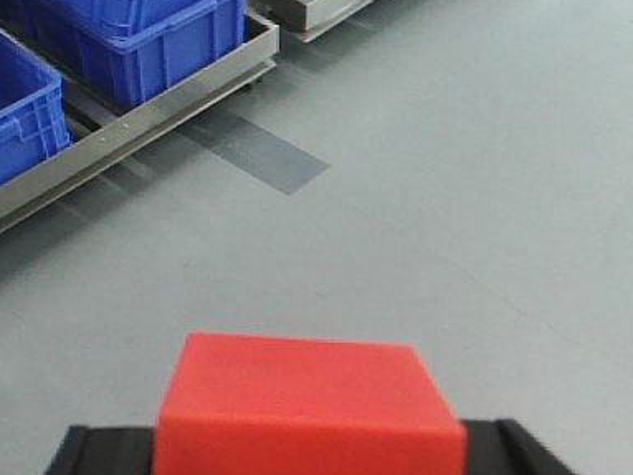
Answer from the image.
Q1. What's the depth of point (x=316, y=60) in this frame?
A1. about 2.09 metres

Q2. Is it more than 0.74 metres from the camera to the shelf at (x=10, y=194)?
A2. yes

Q3. Report the point-to-point distance between the grey floor at (x=554, y=184) and point (x=95, y=121).
A3. about 0.91 metres

Q4. How far is point (x=238, y=184) from point (x=240, y=119)?
A4. about 0.24 metres

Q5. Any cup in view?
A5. no

